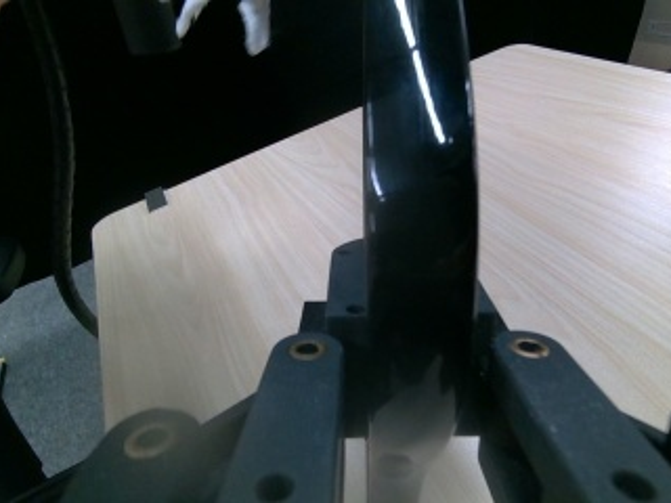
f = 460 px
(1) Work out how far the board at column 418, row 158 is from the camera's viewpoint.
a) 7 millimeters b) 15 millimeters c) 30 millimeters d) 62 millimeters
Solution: d)
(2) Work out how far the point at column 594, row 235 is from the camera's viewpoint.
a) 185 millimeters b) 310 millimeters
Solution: b)
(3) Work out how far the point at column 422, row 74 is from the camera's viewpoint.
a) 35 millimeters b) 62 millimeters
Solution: b)
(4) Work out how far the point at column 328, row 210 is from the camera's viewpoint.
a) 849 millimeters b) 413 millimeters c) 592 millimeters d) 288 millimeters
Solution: b)
